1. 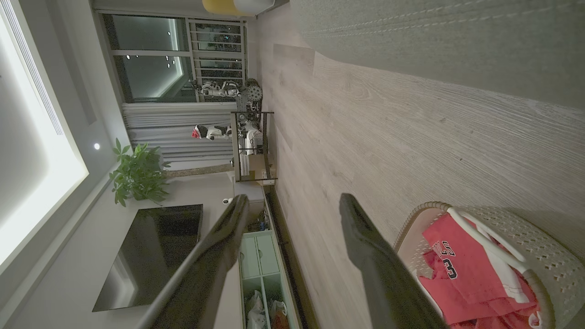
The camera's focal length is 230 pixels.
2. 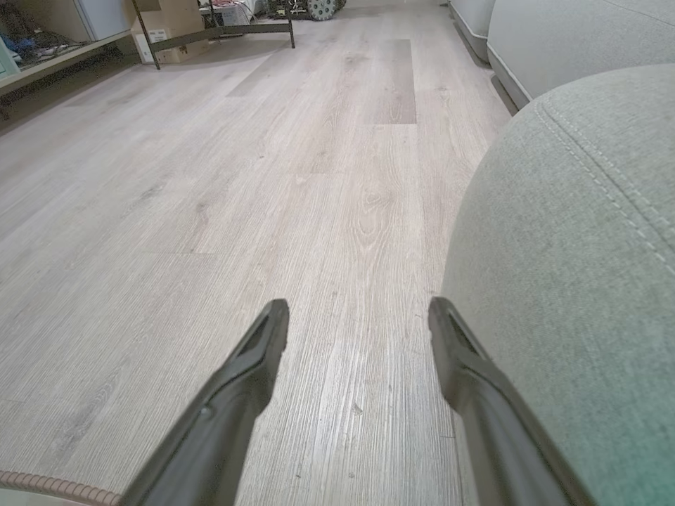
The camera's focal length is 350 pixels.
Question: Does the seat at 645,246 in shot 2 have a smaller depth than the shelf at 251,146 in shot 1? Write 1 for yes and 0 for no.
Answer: 1

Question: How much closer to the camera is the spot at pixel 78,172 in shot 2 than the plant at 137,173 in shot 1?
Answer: 2.42 m.

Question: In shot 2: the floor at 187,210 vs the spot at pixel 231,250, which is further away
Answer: The floor at 187,210.

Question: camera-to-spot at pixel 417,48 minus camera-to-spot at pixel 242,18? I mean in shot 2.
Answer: Around -0.66 m.

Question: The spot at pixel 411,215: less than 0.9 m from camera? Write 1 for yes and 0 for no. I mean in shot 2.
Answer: 1

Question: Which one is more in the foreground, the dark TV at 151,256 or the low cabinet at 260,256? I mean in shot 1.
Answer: The low cabinet.

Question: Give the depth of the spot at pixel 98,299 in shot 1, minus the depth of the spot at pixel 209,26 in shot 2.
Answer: -0.38 m.

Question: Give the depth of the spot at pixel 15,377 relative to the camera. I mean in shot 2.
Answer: Around 0.53 m.

